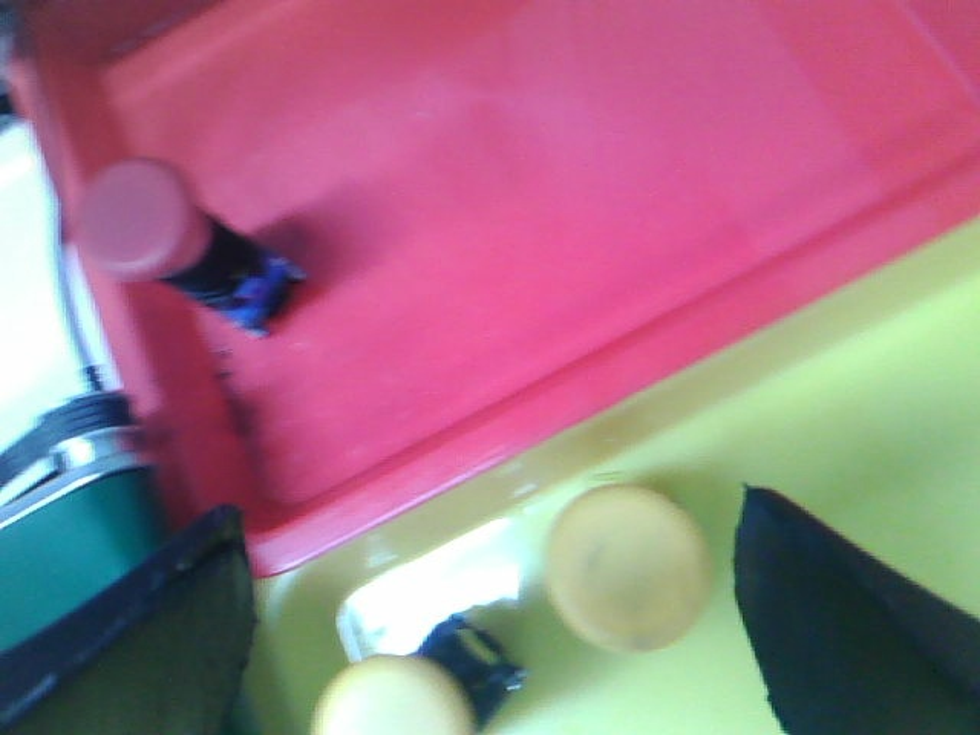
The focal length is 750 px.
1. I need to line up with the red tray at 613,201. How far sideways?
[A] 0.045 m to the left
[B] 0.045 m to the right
[B] 0.045 m to the right
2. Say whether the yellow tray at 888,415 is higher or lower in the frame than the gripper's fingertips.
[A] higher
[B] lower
[A] higher
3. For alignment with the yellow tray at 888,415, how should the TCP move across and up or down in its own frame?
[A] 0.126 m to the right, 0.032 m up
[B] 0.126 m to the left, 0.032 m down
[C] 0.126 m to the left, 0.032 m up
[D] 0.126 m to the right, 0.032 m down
[D] 0.126 m to the right, 0.032 m down
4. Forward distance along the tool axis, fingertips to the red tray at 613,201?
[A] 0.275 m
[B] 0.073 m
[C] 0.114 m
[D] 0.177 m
[D] 0.177 m
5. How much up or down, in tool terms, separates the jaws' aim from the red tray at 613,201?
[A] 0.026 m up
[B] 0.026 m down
[A] 0.026 m up
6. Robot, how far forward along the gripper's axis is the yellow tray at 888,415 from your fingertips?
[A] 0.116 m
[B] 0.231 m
[A] 0.116 m
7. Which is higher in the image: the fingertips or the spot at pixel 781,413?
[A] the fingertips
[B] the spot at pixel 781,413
[B] the spot at pixel 781,413
